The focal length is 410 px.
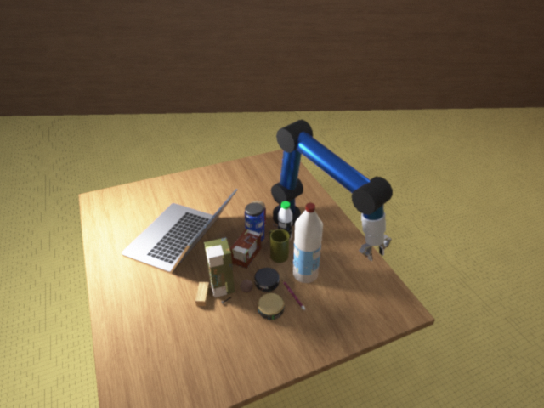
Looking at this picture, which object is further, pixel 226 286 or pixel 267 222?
pixel 267 222

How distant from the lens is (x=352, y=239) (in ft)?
5.179

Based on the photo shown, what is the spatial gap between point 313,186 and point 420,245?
1.101m

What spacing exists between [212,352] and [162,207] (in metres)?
0.725

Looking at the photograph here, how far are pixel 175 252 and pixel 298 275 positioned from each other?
18.23 inches

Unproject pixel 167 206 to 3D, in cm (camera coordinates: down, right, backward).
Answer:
(0.9, -43.8, -174.0)

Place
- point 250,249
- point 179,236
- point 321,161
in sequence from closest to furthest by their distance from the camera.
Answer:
point 321,161, point 250,249, point 179,236

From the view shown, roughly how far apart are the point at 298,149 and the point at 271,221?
1.302 ft

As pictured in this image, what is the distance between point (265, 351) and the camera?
121.5cm

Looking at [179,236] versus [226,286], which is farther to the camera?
[179,236]

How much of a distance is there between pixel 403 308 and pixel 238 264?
0.583 m

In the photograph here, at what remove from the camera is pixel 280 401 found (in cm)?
182.1

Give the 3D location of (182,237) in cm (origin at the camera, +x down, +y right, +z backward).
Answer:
(12.8, -34.2, -157.4)

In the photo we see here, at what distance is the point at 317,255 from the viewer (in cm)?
134.4

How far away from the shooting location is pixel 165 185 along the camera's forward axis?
72.87 inches

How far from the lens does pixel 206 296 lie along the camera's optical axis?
1.343 metres

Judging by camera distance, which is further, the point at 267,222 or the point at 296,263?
the point at 267,222

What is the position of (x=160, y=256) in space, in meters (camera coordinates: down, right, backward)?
(0.190, -0.405, -1.499)

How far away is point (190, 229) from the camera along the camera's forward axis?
1610mm

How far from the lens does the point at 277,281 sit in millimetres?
1379

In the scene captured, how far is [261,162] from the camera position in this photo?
1992 mm

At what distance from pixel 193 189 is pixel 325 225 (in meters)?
0.617

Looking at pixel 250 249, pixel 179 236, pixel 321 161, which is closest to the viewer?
pixel 321 161
